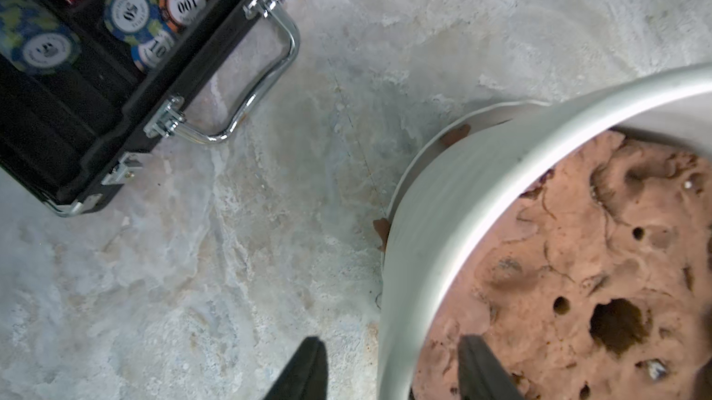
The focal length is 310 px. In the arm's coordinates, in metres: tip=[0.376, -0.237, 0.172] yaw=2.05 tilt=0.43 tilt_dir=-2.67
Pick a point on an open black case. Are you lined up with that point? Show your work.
Open black case: at (97, 83)
Where the gripper would land: (393, 349)
Offset right in the picture: about -0.217 m
Offset up in the picture: about 0.109 m
Picture right, in the arm's axes = (cos(yaw), sin(yaw)) = (cos(2.05), sin(2.05)) = (-0.461, 0.887)
Picture up, in the arm's axes = (-sin(yaw), cos(yaw)) = (-0.887, -0.461)
Move = offset right * picture right + offset up * picture up = -0.217 * (-0.461, 0.887) + 0.109 * (-0.887, -0.461) = (0.003, -0.243) m
Goal = tip + move = (0.376, -0.237) + (0.003, -0.243) = (0.379, -0.480) m
Length of the move = sqrt(0.003^2 + (-0.243)^2) = 0.243 m
Lined up (within 0.02 m)? 0.243 >= 0.02, so no
